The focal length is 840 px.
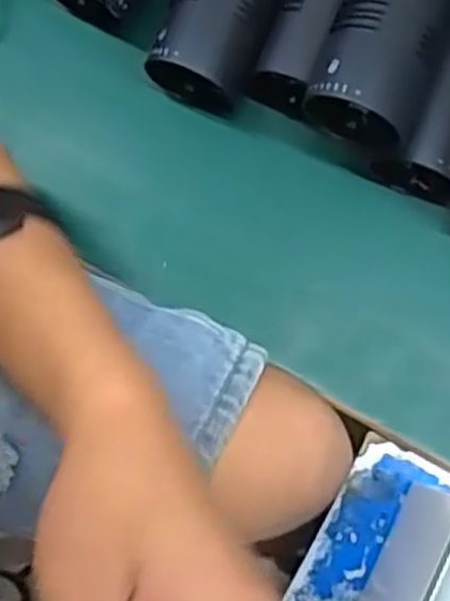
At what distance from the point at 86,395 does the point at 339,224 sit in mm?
246

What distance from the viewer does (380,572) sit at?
1.515ft

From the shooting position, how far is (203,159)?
1.667 feet

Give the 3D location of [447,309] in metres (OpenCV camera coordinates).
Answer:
(0.129, 0.005, 0.476)

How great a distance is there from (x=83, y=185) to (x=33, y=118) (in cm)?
5.0

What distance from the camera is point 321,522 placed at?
0.469 meters

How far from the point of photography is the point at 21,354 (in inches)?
12.58

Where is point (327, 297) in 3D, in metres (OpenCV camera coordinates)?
(0.061, -0.002, 0.493)

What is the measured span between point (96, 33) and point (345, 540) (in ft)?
1.085

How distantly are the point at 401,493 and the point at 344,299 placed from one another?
115 mm

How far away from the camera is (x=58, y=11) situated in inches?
20.22

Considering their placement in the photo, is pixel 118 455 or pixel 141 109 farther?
pixel 141 109

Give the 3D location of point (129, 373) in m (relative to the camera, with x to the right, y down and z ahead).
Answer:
(-0.033, 0.025, 0.297)

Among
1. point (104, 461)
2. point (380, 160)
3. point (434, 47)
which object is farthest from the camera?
point (380, 160)

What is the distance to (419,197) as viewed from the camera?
0.477 metres

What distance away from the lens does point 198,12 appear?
1.512ft

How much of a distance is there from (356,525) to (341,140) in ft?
0.718

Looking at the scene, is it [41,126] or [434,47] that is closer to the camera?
[434,47]

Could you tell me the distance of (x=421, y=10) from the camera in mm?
390

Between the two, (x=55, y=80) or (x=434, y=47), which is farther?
(x=55, y=80)

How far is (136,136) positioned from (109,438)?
0.908 ft

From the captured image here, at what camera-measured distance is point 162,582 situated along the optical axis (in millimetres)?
246

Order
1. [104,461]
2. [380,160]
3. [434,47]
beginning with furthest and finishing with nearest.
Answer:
[380,160] → [434,47] → [104,461]
